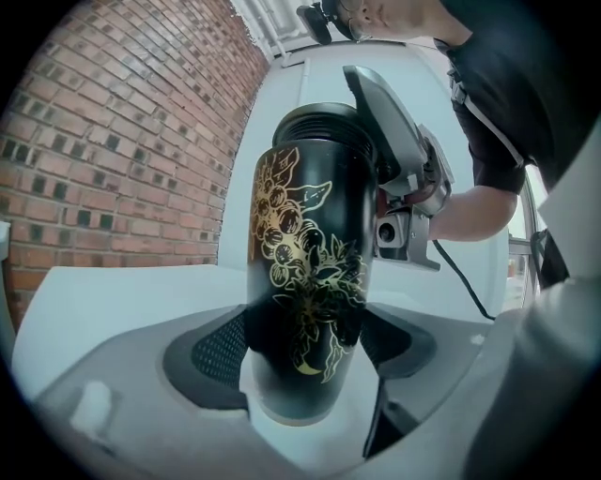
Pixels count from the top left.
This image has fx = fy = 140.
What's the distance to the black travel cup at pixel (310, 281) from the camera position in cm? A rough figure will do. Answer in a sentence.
It's 8 cm away.
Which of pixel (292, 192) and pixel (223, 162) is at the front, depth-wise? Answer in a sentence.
The nearer one is pixel (292, 192).
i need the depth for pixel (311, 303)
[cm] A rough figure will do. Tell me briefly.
Close to 8 cm.
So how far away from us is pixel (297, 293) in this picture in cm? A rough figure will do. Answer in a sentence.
Its depth is about 8 cm.
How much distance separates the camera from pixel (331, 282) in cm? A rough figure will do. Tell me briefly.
Somewhere near 8 cm.
